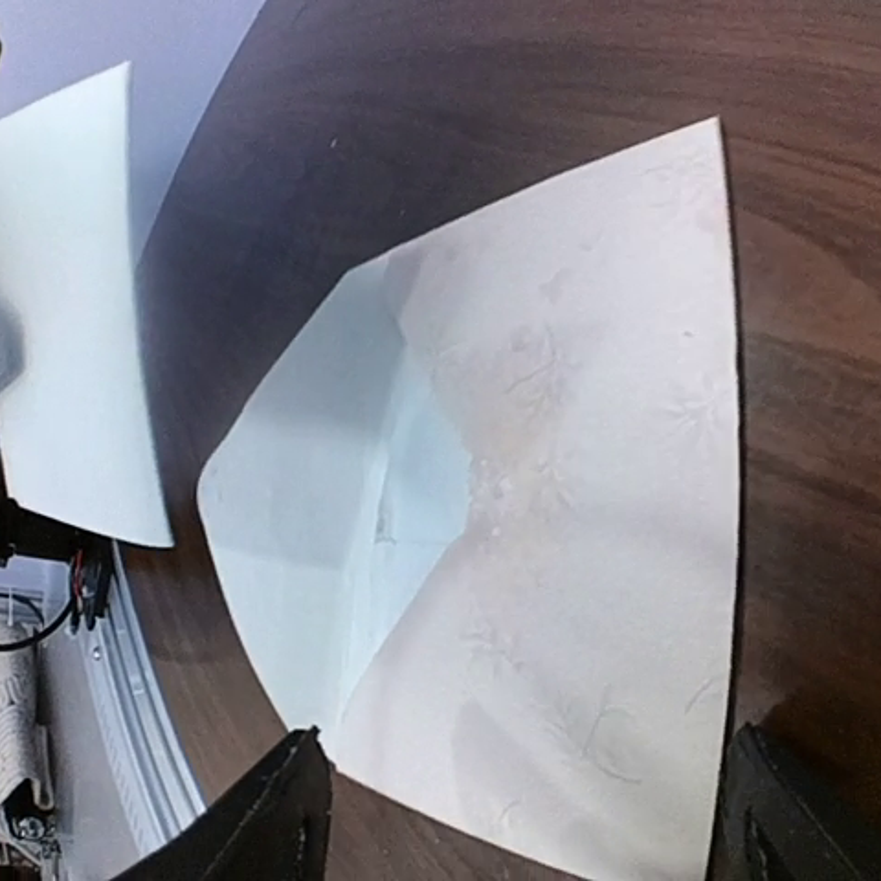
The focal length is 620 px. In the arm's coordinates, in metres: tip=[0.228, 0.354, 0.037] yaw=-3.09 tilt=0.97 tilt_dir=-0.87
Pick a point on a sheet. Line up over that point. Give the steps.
Sheet: pixel (54, 160)
Where the gripper would land: (609, 746)
Error right in the picture ≈ -0.056 m
Error up in the picture ≈ 0.113 m
Picture right, in the arm's axes = (cos(yaw), sin(yaw)) = (cos(-3.09), sin(-3.09)) = (-0.999, -0.052)
Picture up, in the arm's axes = (-sin(yaw), cos(yaw)) = (0.052, -0.999)
Move = error right · picture right + error up · picture up = -0.056 · (-0.999, -0.052) + 0.113 · (0.052, -0.999) = (0.062, -0.110) m
Goal = tip + move = (0.228, 0.354) + (0.062, -0.110) = (0.290, 0.244) m
Distance to move = √(0.062² + (-0.110)²) = 0.126 m
Lined up before moving (within 0.02 m)? 0.126 ≥ 0.02, so no
